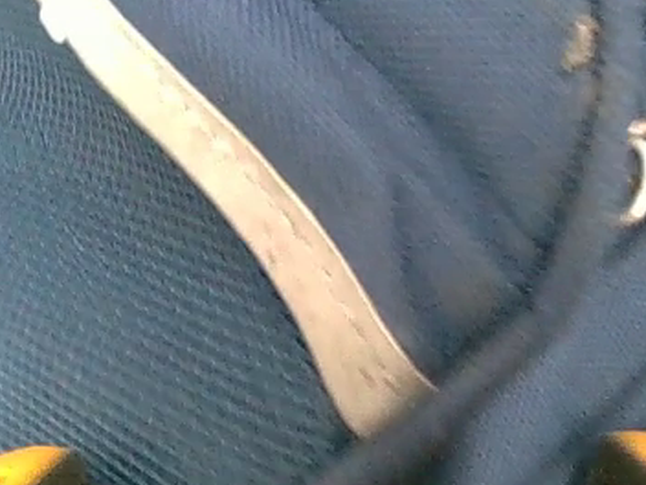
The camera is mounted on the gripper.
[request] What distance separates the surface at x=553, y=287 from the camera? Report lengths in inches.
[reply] 3.3
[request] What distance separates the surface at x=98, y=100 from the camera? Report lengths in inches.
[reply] 3.9
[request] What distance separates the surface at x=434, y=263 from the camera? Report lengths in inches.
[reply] 3.3
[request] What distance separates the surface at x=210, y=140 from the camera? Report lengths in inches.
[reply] 3.3
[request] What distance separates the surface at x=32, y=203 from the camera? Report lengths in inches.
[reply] 4.0
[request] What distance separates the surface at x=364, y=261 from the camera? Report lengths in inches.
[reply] 3.2
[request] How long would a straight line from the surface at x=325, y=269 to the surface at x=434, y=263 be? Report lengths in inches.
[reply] 0.5
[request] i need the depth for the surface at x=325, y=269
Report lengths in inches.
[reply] 3.2
